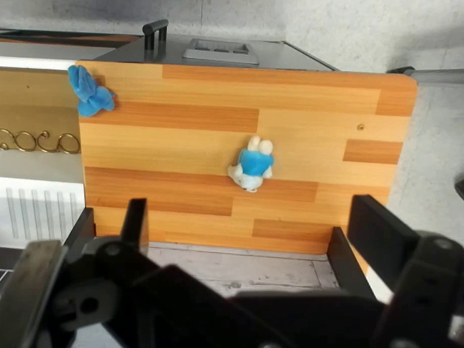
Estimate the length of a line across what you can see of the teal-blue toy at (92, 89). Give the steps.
True size ≈ 4.8 cm
Endpoints: (87, 70), (99, 111)
Size in pixels = √((99 − 87)² + (111 − 70)²) = 43 px
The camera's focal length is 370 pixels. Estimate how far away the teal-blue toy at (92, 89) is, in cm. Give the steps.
Distance from the camera = focal length × true size ÷ size in pixels = 370 × 4.8 ÷ 43 = 41.3 cm
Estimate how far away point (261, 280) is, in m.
0.473
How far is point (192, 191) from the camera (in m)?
0.500
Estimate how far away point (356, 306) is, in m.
0.092
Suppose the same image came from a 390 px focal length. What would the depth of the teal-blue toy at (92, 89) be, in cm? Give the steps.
Distance from the camera = focal length × true size ÷ size in pixels = 390 × 4.8 ÷ 43 = 43.5 cm
